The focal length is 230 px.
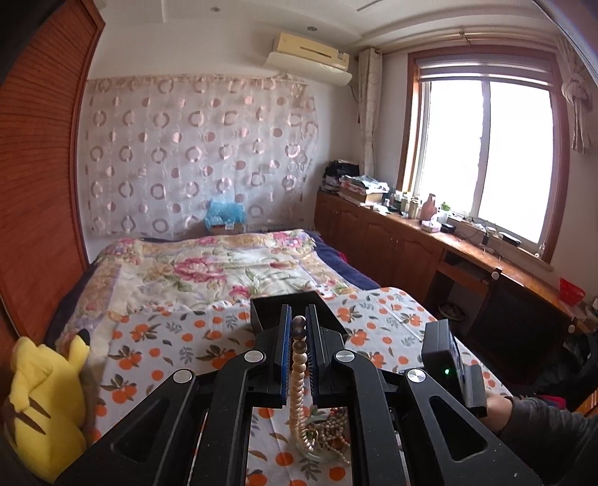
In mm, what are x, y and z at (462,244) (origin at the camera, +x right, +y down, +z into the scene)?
(1070, -67, 1223)

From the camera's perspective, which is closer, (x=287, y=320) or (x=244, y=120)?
(x=287, y=320)

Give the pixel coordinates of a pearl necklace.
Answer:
(298, 377)

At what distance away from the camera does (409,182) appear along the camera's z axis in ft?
6.28

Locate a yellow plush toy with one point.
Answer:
(41, 403)

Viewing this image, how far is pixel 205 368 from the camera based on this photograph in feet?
0.98

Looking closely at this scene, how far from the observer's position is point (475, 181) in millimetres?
1352

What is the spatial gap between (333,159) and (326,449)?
2.49 metres

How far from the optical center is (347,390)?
0.07 metres

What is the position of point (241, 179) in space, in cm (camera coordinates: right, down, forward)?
(-53.7, -70.3, 203.8)

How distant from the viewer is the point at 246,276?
1104 millimetres

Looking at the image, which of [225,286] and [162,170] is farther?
[162,170]

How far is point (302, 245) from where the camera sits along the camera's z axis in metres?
1.54

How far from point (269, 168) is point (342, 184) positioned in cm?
70.7

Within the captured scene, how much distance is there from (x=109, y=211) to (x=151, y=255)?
1.01 metres

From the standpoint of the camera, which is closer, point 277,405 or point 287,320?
point 277,405

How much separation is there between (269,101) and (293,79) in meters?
0.37

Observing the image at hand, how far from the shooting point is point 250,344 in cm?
36.4

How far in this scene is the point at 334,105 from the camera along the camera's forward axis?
2.06 meters
